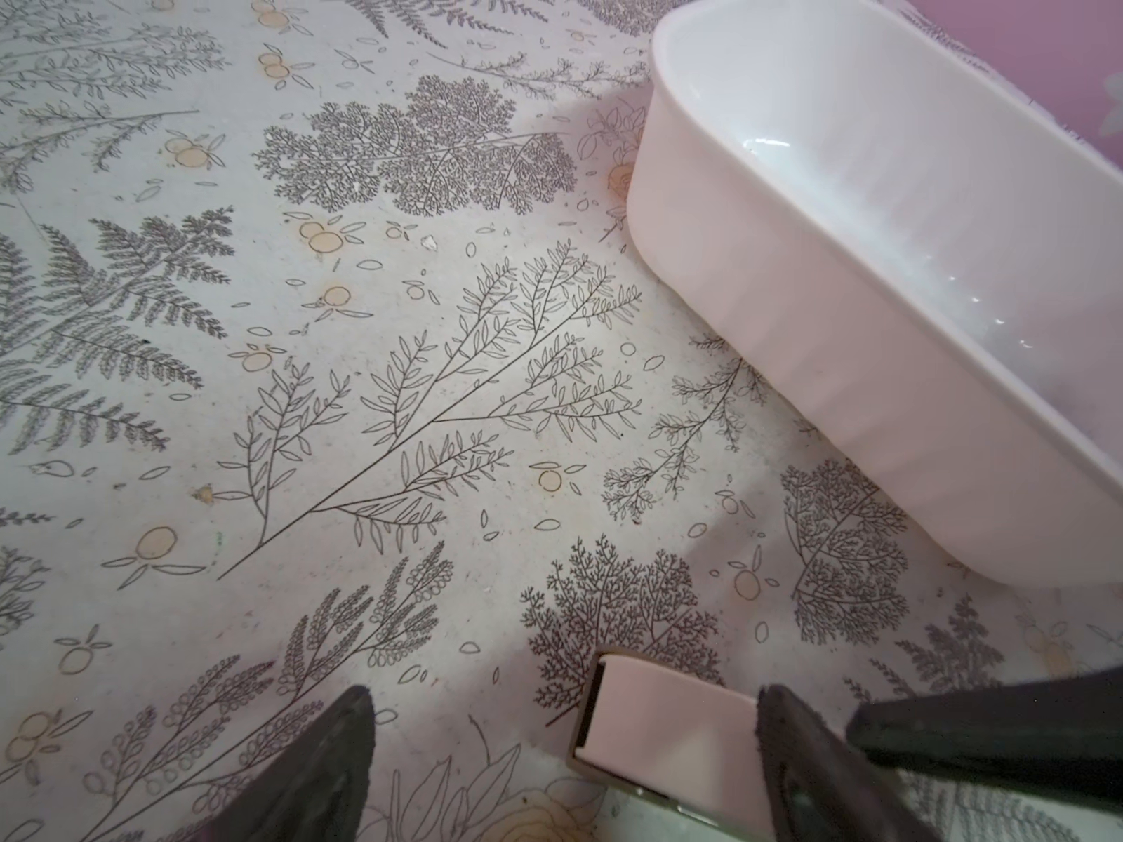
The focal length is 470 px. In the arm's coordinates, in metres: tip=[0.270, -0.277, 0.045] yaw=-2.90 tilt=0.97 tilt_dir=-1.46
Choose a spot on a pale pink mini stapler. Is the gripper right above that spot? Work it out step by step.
Pale pink mini stapler: pixel (674, 730)
Going straight down, the gripper lands at: (539, 714)
Offset right in the picture ≈ 0.026 m
Offset up in the picture ≈ -0.003 m
Picture right, in the arm's axes = (cos(yaw), sin(yaw)) = (cos(-2.90), sin(-2.90)) = (-0.971, -0.239)
Picture up, in the arm's axes = (-sin(yaw), cos(yaw)) = (0.239, -0.971)
Move = offset right × picture right + offset up × picture up = 0.026 × (-0.971, -0.239) + (-0.003) × (0.239, -0.971) = (-0.026, -0.003) m
Goal = tip + move = (0.270, -0.277) + (-0.026, -0.003) = (0.244, -0.280) m
Length of the move = √((-0.026)² + (-0.003)²) = 0.026 m
Lined up (within 0.02 m)? 0.026 ≥ 0.02, so no
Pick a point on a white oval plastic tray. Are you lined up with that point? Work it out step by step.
White oval plastic tray: pixel (863, 378)
Going straight down, the gripper lands at: (539, 714)
Offset right in the picture ≈ 0.098 m
Offset up in the picture ≈ 0.088 m
Picture right, in the arm's axes = (cos(yaw), sin(yaw)) = (cos(-2.90), sin(-2.90)) = (-0.971, -0.239)
Picture up, in the arm's axes = (-sin(yaw), cos(yaw)) = (0.239, -0.971)
Move = offset right × picture right + offset up × picture up = 0.098 × (-0.971, -0.239) + 0.088 × (0.239, -0.971) = (-0.074, -0.109) m
Goal = tip + move = (0.270, -0.277) + (-0.074, -0.109) = (0.196, -0.386) m
Length of the move = √((-0.074)² + (-0.109)²) = 0.132 m
Lined up (within 0.02 m)? 0.132 ≥ 0.02, so no
